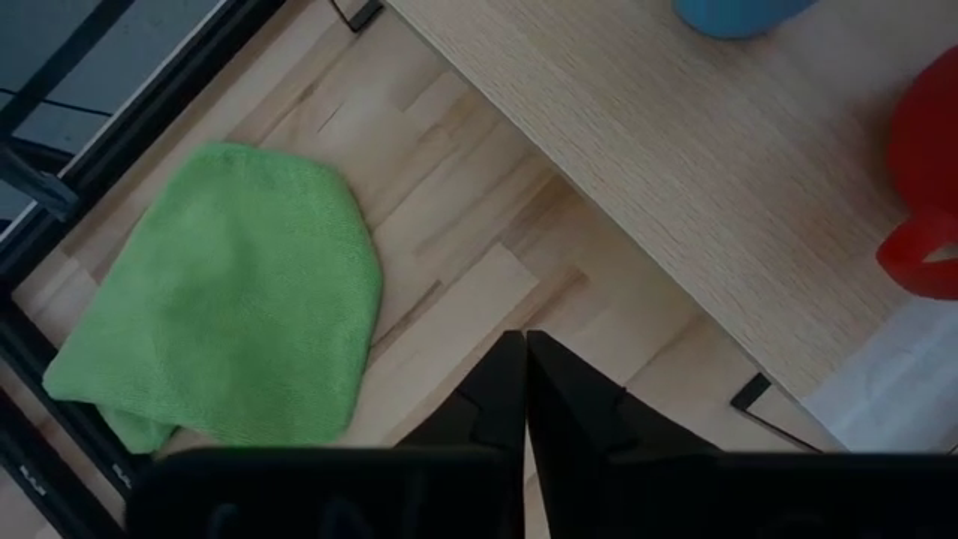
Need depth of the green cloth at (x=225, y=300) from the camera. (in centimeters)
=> Roughly 34.4 cm from the viewpoint.
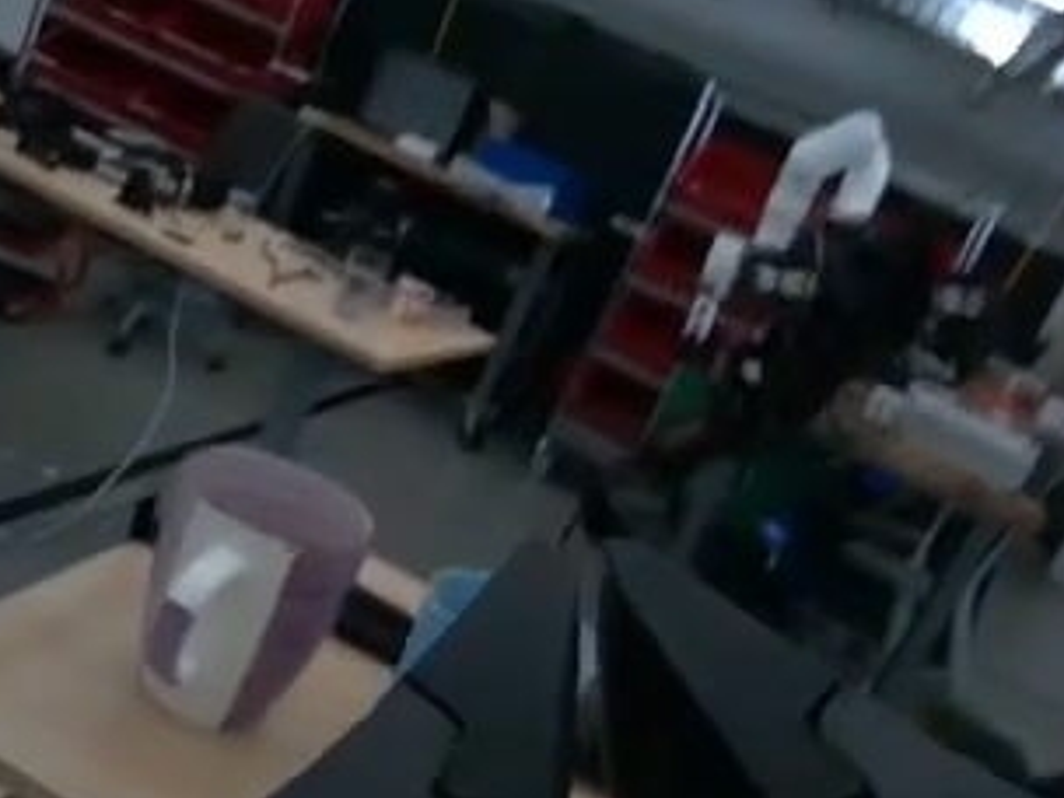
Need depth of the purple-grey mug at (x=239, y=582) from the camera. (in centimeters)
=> Roughly 44.9 cm from the viewpoint.
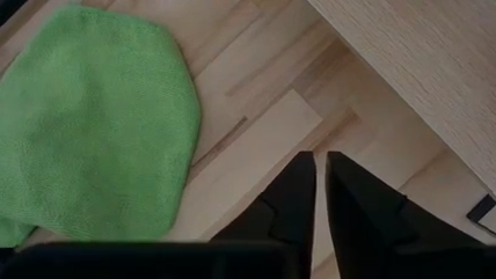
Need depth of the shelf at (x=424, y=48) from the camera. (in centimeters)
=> Roughly 20.1 cm from the viewpoint.
